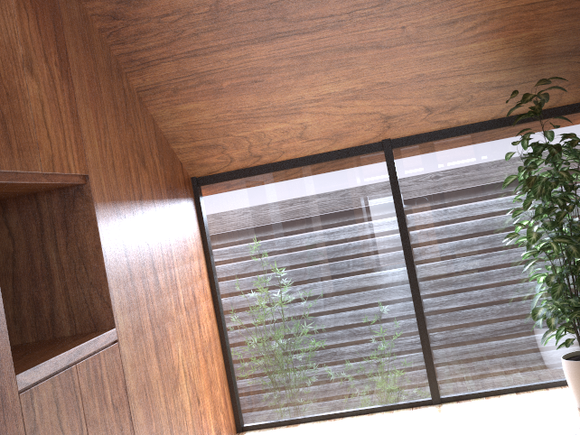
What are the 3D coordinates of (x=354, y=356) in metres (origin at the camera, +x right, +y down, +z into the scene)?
(0.38, 0.82, 4.79)

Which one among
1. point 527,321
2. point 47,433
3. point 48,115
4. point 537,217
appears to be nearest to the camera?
point 47,433

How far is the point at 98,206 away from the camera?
3.34 m

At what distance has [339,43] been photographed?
12.9 ft

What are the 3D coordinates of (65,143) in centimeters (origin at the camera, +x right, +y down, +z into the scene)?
(-88, -29, 312)

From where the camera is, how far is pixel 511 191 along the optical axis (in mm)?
4619

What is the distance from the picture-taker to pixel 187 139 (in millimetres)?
4519

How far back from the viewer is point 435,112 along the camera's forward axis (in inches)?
177

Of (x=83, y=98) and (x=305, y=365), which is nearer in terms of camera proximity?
(x=83, y=98)

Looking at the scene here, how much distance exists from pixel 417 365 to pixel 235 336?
43.2 inches

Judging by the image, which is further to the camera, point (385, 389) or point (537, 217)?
point (385, 389)

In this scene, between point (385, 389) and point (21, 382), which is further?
point (385, 389)

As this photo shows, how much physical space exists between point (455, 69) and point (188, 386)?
215cm

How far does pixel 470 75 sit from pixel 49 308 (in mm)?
2432

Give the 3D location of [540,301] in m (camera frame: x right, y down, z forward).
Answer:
(1.43, 0.48, 4.62)

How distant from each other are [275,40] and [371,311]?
1.76 m

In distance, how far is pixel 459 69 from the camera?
4.18 m

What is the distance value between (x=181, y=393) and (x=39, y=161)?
158cm

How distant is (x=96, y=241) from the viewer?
330 centimetres

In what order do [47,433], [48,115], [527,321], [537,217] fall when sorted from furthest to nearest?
[527,321] → [537,217] → [48,115] → [47,433]

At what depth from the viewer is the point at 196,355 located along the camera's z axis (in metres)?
4.34

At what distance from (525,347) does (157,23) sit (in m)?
2.73

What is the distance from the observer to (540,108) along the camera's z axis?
13.0ft
